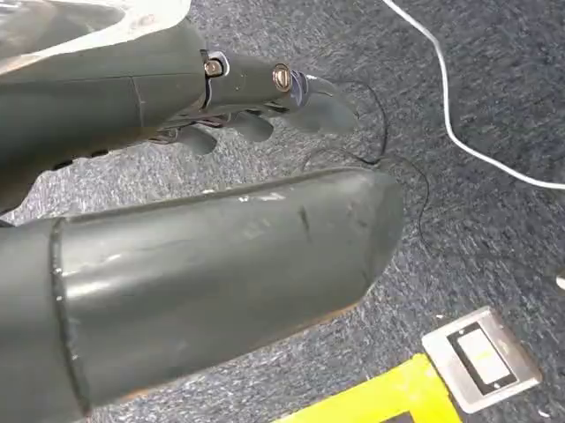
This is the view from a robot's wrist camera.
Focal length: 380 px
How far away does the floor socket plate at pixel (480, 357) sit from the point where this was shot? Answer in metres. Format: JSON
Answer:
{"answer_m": 0.551}
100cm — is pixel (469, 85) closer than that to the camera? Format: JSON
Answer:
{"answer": true}
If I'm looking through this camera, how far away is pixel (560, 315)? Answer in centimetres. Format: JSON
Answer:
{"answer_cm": 54.3}
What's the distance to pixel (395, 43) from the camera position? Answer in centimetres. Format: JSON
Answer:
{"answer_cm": 75.8}
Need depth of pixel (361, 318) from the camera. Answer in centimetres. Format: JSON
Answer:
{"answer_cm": 61.3}
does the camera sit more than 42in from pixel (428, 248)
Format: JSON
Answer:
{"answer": false}
